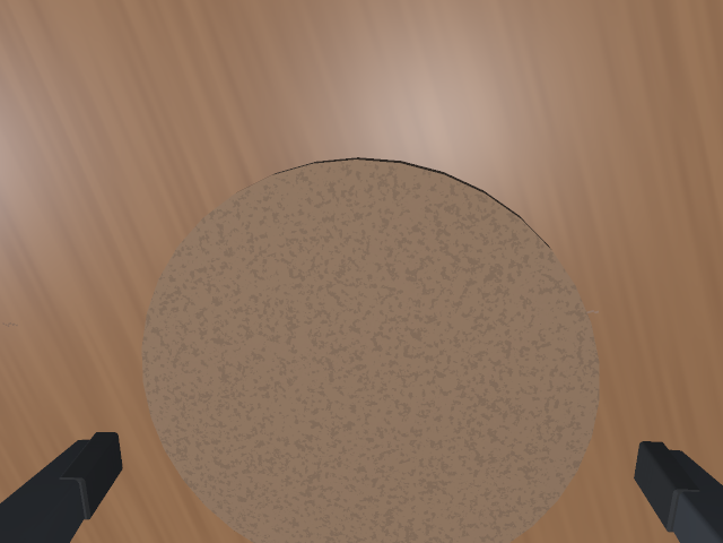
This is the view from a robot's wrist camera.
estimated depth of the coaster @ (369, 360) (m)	0.138
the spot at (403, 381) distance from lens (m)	0.138
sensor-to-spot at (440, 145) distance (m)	0.127
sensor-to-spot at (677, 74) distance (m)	0.118
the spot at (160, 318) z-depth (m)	0.141
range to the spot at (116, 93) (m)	0.131
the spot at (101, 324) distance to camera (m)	0.148
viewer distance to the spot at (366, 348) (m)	0.137
